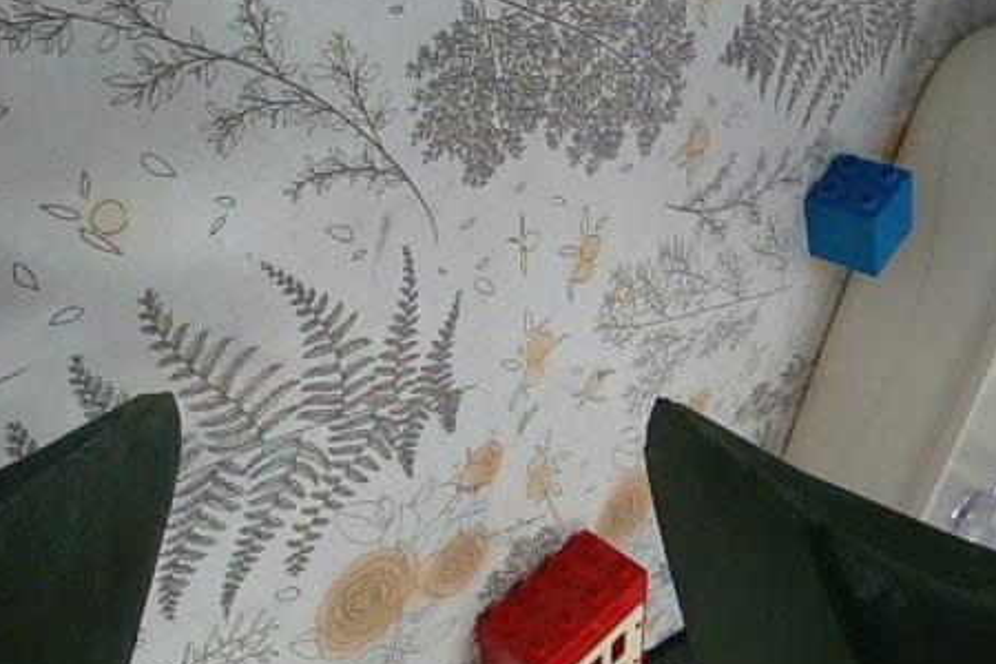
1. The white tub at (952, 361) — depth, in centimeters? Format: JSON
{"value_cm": 39.4}
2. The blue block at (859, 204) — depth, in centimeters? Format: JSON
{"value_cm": 36.2}
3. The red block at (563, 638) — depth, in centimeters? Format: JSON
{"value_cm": 31.7}
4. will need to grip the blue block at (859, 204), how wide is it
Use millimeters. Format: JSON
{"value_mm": 48}
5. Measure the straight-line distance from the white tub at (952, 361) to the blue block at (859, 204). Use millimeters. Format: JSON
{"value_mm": 96}
